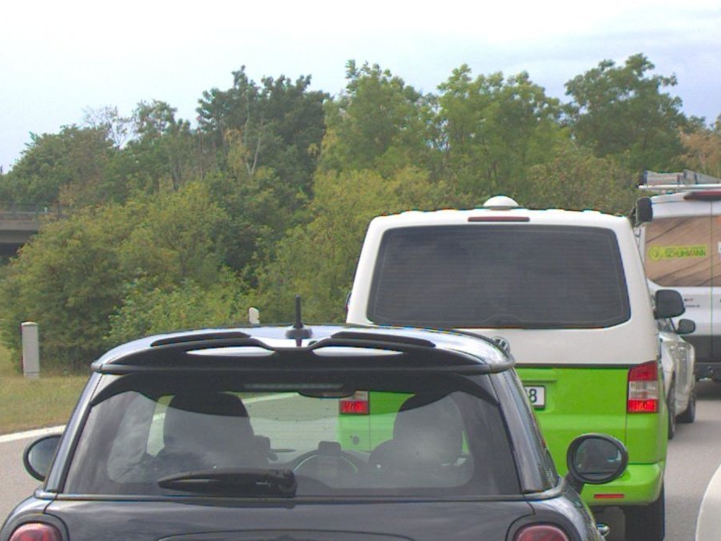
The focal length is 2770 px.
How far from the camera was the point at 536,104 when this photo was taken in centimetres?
7825

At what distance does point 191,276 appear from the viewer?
220 ft

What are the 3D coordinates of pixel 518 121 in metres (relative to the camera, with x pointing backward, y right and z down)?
(-76.47, 4.36, -4.08)

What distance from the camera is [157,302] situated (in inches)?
2365

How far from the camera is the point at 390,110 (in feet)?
254

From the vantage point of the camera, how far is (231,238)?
247 ft

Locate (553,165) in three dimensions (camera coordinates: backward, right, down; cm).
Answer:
(-7659, 532, -289)

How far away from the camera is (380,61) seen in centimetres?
7815

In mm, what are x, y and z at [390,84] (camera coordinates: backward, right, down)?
(-77585, 845, -5167)

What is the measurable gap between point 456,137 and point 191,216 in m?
8.33

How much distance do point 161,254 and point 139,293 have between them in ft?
4.29

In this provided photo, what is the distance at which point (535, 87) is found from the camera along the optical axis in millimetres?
77991

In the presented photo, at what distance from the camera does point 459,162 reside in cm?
7708

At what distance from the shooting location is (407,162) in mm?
76212
